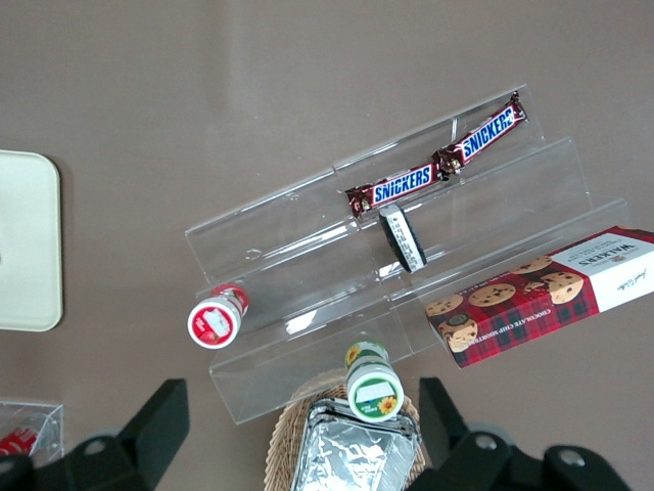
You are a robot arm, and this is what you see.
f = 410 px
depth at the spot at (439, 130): 21.8 inches
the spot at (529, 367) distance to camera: 23.8 inches
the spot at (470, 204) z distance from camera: 22.3 inches
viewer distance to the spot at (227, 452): 24.5 inches
